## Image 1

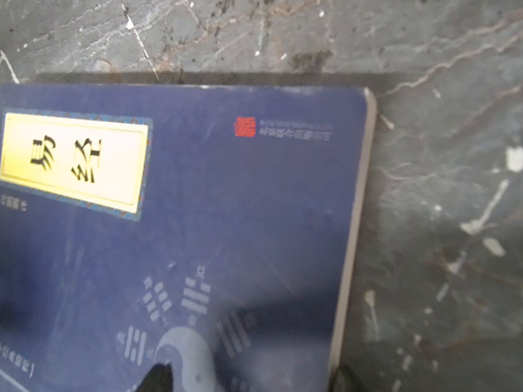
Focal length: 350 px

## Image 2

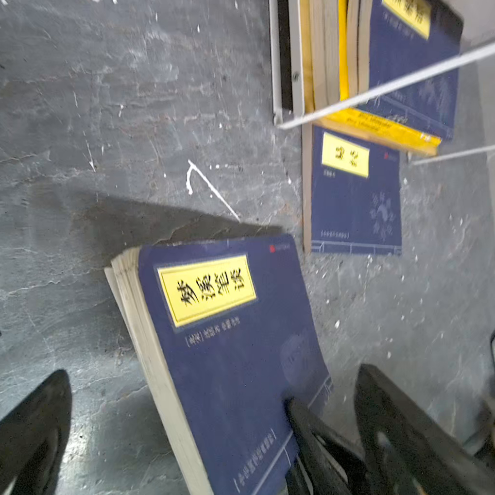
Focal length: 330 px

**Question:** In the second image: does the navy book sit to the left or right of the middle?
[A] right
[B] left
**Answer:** A

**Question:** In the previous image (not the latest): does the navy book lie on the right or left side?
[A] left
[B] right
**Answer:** A

